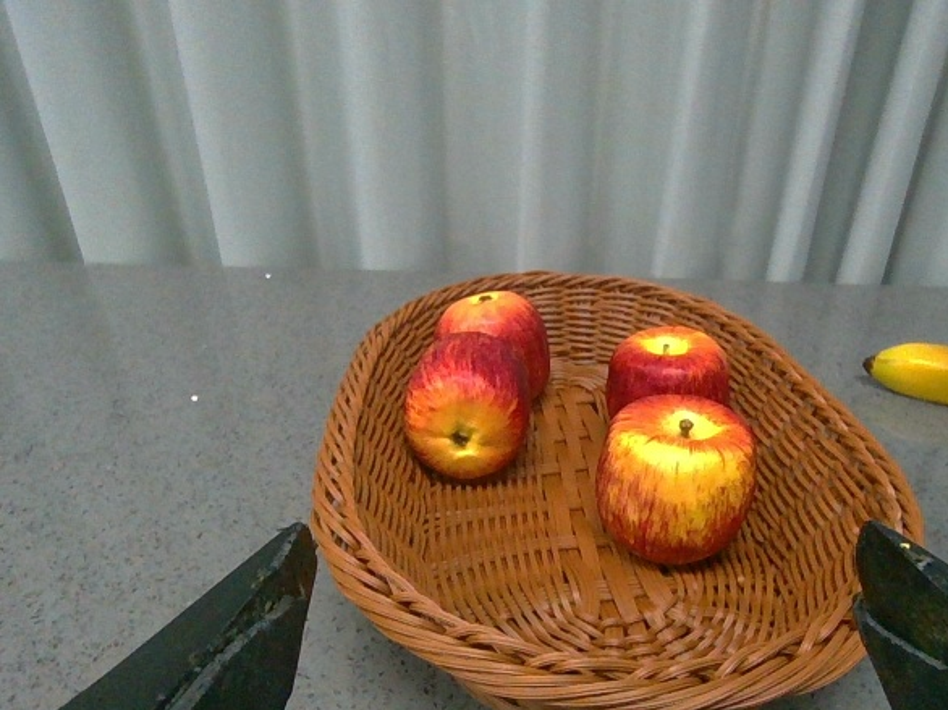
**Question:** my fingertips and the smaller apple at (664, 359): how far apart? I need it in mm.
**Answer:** 245 millimeters

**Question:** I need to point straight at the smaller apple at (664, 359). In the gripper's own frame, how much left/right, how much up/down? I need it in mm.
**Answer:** right by 67 millimeters, down by 81 millimeters

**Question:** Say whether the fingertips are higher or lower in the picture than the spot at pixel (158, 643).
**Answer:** higher

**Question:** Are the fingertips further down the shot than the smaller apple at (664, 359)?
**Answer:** yes

